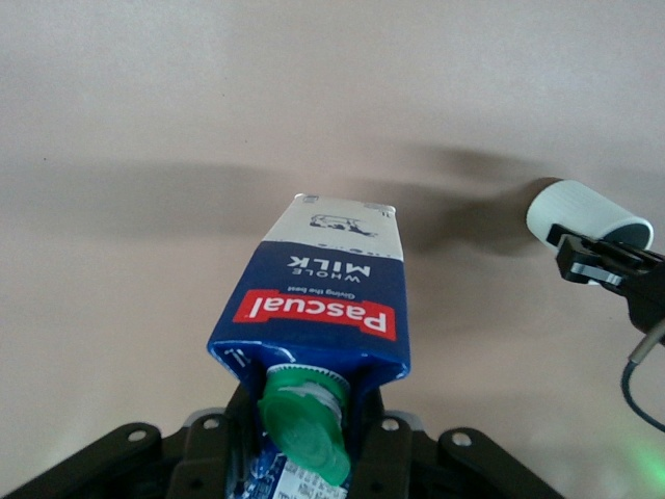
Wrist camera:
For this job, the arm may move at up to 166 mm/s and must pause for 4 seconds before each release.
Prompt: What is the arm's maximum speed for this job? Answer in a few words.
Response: 166 mm/s

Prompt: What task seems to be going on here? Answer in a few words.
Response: Handling a milk carton, perhaps to pour

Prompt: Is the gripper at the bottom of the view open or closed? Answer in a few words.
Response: Closed around the carton

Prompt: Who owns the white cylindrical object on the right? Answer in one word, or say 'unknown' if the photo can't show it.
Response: Unknown

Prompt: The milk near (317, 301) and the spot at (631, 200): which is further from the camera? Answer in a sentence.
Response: As for the milk near (317, 301) and the spot at (631, 200), the farther away is the spot at (631, 200).

